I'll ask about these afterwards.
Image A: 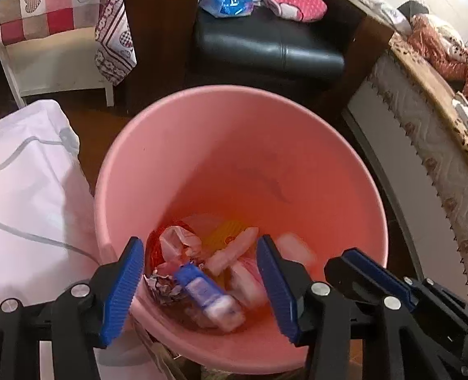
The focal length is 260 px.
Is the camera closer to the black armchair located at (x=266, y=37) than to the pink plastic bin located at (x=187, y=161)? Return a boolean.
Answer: False
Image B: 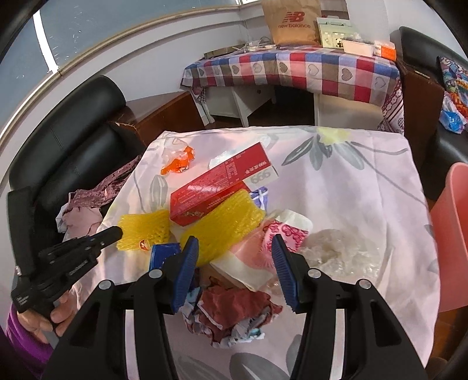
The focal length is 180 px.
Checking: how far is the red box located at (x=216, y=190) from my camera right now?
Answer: ~19.8 cm
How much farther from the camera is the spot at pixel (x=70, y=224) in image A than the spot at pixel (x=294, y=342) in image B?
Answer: 4.4 cm
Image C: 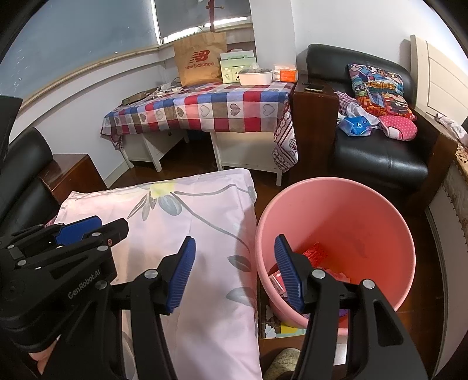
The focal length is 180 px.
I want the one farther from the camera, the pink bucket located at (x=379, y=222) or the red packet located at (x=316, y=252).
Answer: The red packet
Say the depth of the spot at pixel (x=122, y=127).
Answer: ~105.4 cm
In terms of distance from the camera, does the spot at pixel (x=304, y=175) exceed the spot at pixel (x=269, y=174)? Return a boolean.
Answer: False
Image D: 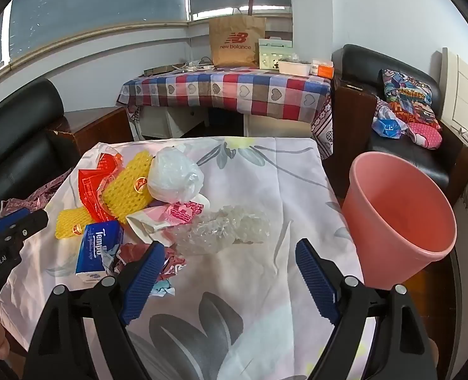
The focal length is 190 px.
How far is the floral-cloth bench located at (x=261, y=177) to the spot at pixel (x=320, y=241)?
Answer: ~13.0 cm
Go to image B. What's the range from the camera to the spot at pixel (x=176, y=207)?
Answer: ~21.8 cm
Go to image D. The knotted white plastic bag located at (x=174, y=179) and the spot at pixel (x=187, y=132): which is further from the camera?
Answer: The spot at pixel (x=187, y=132)
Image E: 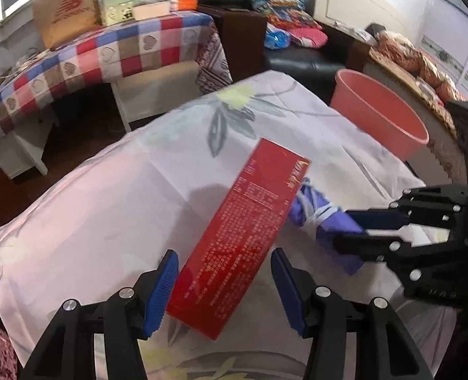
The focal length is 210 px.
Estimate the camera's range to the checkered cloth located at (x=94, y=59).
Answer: ~48.2 cm
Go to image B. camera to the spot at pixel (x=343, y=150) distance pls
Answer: ~21.3 cm
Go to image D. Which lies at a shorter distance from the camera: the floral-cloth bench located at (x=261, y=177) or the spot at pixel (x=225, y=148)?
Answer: The floral-cloth bench located at (x=261, y=177)
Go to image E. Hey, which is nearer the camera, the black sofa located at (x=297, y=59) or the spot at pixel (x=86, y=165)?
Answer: The spot at pixel (x=86, y=165)
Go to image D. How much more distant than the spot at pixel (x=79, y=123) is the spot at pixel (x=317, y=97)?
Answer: ~30.1 cm
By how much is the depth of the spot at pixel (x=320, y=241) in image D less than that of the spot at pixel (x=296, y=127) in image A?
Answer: 4.5 cm
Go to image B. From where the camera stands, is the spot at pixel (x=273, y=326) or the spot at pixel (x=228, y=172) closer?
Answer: The spot at pixel (x=273, y=326)
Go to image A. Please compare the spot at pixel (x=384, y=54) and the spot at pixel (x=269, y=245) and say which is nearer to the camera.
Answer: The spot at pixel (x=269, y=245)
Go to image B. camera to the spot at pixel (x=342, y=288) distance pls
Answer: ~6.8 cm
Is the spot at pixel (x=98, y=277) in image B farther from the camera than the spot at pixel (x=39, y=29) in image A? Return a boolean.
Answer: False
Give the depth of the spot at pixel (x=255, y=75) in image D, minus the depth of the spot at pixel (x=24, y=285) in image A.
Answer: 66.1 cm
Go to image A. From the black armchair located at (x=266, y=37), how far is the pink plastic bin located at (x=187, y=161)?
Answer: ~60.0 cm
